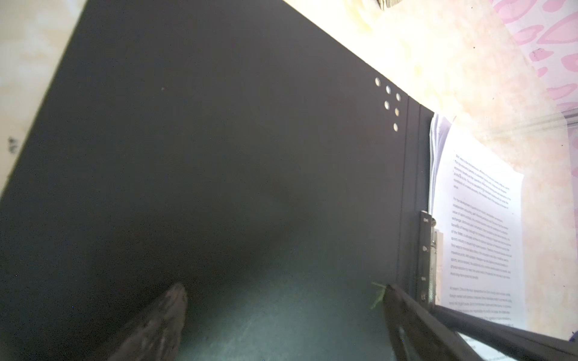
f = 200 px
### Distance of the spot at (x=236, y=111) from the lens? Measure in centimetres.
11.9

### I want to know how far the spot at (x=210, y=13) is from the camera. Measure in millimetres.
119

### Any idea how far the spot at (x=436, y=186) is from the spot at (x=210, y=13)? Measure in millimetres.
242

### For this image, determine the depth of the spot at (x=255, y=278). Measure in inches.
4.5

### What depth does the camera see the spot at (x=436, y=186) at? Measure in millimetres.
210

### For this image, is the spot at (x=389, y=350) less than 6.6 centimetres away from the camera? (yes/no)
no

